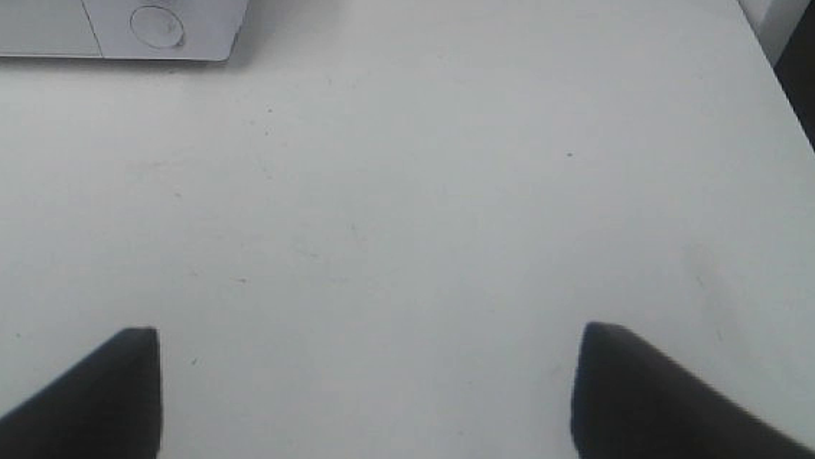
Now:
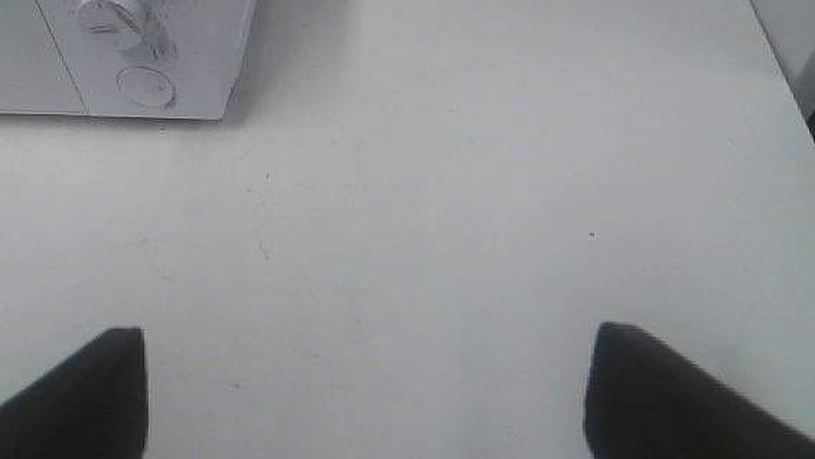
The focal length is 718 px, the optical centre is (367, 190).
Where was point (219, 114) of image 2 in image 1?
[225, 56]
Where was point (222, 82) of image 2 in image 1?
[228, 24]
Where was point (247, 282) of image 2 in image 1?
[251, 199]
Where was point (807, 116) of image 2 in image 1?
[774, 63]
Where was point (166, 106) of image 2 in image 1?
[175, 46]
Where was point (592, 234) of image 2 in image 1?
[571, 157]
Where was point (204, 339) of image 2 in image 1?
[212, 246]
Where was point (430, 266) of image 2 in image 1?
[421, 184]
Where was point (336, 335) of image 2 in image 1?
[335, 242]
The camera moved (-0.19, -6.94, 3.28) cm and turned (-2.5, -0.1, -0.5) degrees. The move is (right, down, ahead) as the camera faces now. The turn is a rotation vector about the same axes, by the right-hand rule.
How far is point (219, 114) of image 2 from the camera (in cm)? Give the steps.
In image 1: (225, 56)
Lens distortion: small
Corrected for the turn = (225, 56) rotated by (2.5, 0.1, 0.5) degrees = (226, 22)
Disparity in y = 22 - 114 = -92 px
Pixels from centre = 22 - 190 = -168 px
Depth = (focal length × move down - pixels from centre × move ahead) / disparity = (718 × (-6.94) - (-168) × 3.28) / (-92) = (-4982.92 - (-551.04)) / (-92) = -4431.88 / (-92) = 48.2 cm
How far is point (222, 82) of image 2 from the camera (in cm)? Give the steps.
In image 1: (228, 24)
Lens distortion: small
Corrected for the turn = (228, 24) rotated by (2.5, 0.1, 0.5) degrees = (229, -11)
Disparity in y = -11 - 82 = -93 px
Pixels from centre = -11 - 190 = -201 px
Depth = (focal length × move down - pixels from centre × move ahead) / disparity = (718 × (-6.94) - (-201) × 3.28) / (-93) = (-4982.92 - (-659.28)) / (-93) = -4323.64 / (-93) = 46.5 cm
